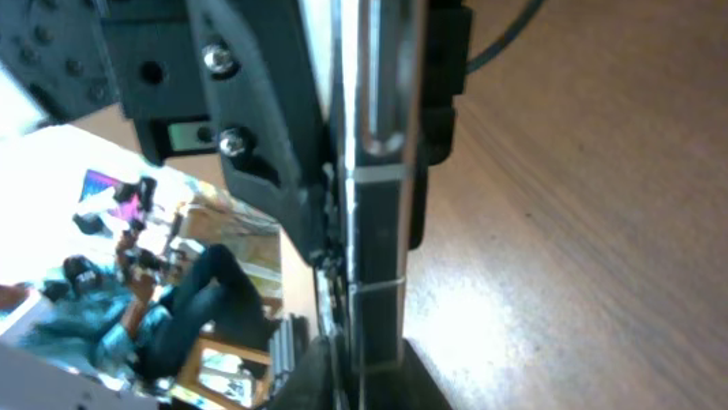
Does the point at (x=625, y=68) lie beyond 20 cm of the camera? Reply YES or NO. YES
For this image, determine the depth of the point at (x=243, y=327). 140.0 cm
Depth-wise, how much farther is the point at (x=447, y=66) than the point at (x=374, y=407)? 6.5 cm
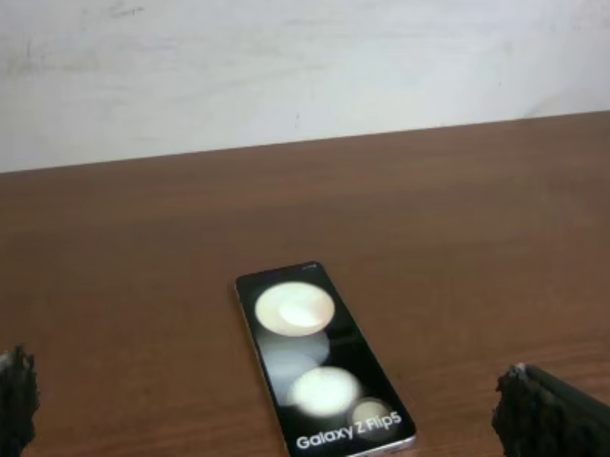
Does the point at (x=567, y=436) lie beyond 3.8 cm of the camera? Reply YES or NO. YES
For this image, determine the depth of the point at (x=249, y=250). 43.0 cm
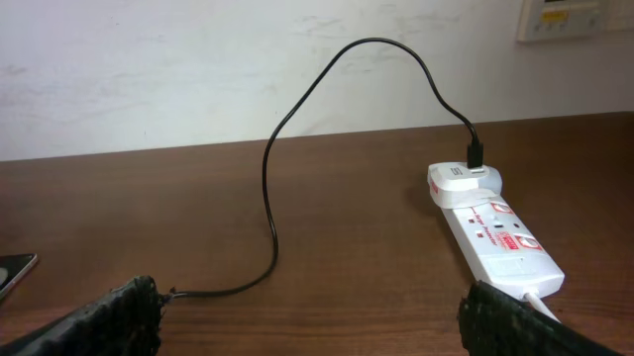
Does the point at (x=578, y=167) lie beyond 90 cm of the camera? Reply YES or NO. NO
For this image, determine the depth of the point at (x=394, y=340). 25.3 cm
